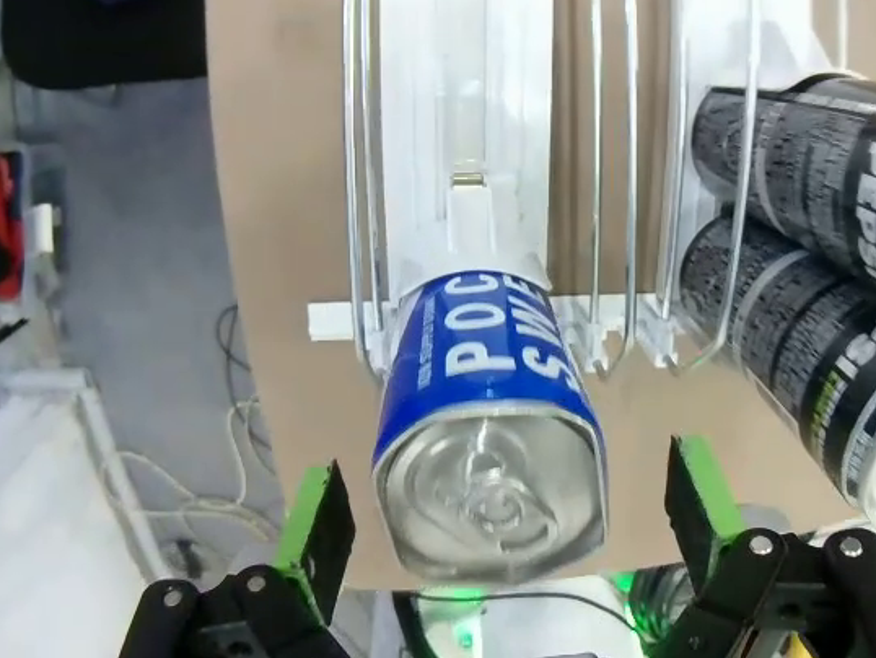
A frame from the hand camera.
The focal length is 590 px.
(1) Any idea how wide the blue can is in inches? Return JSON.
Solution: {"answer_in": 1.7}
